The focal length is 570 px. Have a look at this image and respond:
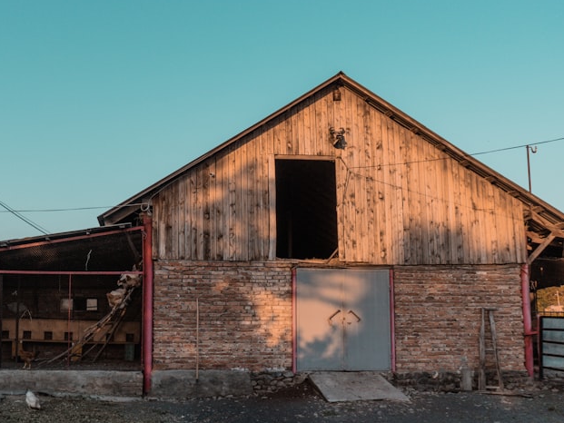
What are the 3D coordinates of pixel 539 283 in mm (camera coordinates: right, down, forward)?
(8284, 2382, 19492)

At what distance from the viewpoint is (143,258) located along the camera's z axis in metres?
12.4

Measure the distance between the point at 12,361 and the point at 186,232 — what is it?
23.0 feet

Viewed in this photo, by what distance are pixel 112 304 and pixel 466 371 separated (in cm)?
833

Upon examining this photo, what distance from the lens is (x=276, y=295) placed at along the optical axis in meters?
12.9

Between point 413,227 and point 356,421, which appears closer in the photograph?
point 356,421

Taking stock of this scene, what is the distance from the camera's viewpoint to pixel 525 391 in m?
13.1

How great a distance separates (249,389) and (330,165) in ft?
19.2

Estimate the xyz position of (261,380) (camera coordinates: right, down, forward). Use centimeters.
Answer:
(-46, 375, 1245)

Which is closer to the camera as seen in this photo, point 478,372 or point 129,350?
point 478,372

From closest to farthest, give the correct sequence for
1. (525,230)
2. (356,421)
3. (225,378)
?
(356,421), (225,378), (525,230)

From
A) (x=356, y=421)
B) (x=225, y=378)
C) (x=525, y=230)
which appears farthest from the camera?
(x=525, y=230)

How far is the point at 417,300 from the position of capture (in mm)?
13543

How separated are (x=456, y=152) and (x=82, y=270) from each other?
10269 mm

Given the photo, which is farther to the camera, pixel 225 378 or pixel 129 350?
pixel 129 350

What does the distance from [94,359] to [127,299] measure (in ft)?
11.4

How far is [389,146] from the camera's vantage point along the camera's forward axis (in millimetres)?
14170

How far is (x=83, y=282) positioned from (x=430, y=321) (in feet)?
33.1

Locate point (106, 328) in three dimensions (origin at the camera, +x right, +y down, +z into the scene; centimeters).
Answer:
(-468, 312, 1469)

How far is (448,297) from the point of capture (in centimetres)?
1366

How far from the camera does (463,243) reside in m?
13.9

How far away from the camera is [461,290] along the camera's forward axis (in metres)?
13.7

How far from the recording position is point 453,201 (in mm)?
14142
